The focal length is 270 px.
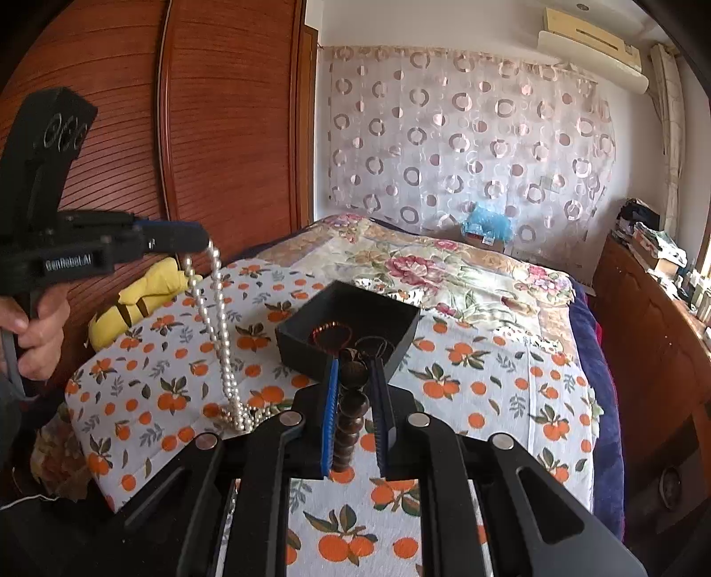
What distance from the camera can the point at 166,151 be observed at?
2.114ft

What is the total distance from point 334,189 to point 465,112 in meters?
1.277

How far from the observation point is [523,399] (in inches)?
10.93

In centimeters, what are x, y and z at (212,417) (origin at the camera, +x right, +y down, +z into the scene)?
(-15.5, 13.0, 25.1)

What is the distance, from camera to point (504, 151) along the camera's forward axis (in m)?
1.506

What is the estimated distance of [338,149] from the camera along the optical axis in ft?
6.705

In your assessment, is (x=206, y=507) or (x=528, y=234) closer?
(x=206, y=507)

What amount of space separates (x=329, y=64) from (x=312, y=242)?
1.735m

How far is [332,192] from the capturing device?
2284mm

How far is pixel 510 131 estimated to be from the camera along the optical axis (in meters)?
1.401

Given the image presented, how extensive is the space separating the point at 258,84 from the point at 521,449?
133.2cm

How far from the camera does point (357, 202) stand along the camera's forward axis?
2.238 m

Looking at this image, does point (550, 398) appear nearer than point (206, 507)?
No

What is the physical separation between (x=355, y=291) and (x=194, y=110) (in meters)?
0.914

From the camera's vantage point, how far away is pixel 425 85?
148.3 centimetres

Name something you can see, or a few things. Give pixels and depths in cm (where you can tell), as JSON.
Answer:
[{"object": "dark wooden bead bracelet", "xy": [351, 417]}, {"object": "wooden wardrobe", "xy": [200, 133], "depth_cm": 74.1}, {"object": "black jewelry box", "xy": [349, 321], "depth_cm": 38.3}, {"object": "orange-print bedspread", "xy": [489, 400], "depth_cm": 28.2}]

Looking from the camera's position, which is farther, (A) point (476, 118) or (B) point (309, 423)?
(A) point (476, 118)

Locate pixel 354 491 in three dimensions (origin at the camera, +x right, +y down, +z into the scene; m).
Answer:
(0.001, 0.171, 0.200)
